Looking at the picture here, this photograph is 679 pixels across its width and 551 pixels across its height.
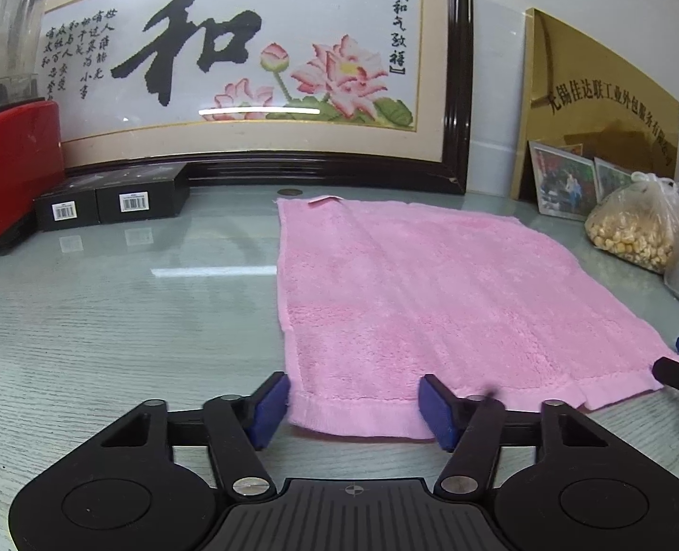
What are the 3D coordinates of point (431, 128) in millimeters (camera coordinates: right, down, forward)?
(143, -235, 513)

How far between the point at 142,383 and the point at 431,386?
0.493 ft

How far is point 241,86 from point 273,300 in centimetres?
38.0

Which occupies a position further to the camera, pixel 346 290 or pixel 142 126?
pixel 142 126

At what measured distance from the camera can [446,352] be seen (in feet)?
0.637

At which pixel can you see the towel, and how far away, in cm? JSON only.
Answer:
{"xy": [424, 309], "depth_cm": 23.1}

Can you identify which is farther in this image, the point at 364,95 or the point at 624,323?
the point at 364,95

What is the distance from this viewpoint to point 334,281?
25.6cm

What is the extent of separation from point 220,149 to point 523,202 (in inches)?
21.02

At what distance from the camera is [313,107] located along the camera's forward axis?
48.4 cm

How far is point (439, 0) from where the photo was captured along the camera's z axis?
0.443 meters

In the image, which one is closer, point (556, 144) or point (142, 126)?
point (142, 126)

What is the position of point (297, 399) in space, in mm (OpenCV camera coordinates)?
(-20, 58, 157)

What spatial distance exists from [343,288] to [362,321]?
0.127 ft

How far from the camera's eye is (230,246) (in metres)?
0.320

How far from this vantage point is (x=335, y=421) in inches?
5.89

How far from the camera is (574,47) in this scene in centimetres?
48.2

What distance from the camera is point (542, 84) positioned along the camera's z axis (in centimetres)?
51.3

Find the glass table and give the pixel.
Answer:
(112, 318)
